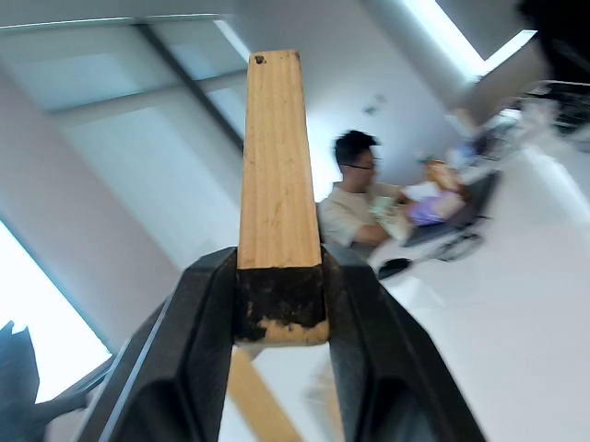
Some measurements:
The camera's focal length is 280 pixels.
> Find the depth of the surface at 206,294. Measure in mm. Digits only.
67
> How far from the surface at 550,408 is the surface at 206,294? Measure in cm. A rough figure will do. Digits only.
38
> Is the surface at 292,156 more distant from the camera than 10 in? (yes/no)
no
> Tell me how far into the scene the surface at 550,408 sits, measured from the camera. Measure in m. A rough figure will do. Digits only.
0.27
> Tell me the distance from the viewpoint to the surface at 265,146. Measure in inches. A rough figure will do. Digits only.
5
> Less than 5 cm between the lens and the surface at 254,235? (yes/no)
no
